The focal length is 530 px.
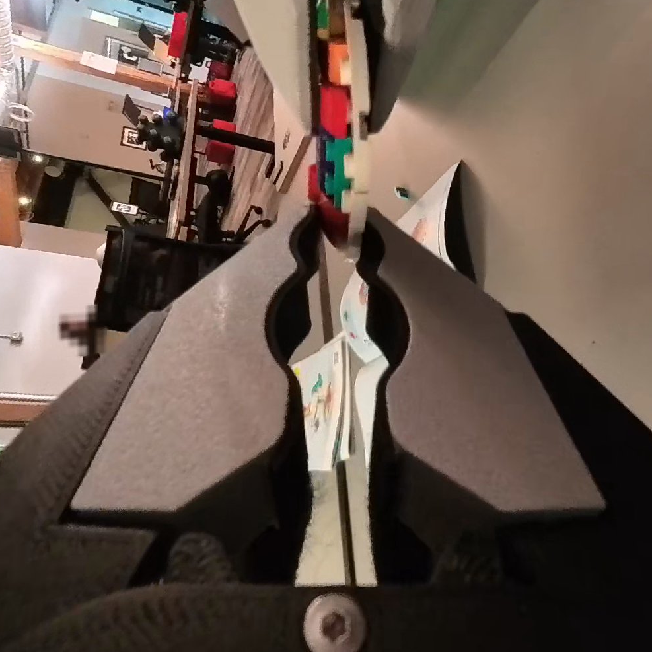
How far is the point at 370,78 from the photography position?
0.105 metres

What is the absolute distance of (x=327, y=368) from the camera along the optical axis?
22.73 inches

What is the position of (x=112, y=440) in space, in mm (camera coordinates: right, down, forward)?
(-29, 15, 76)

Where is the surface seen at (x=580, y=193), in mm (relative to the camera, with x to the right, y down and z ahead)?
(137, -73, 273)

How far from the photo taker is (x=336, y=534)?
1.712 feet

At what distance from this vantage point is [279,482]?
73 millimetres

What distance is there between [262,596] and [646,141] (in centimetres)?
26.7

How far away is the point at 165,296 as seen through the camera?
2.196m

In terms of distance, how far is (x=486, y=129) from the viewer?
1.169 ft

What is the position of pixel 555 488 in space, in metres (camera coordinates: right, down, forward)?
(0.029, 0.020, 0.069)

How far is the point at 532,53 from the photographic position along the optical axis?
0.318 m

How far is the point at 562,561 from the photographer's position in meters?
0.062

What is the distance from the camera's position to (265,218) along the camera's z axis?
397.7cm
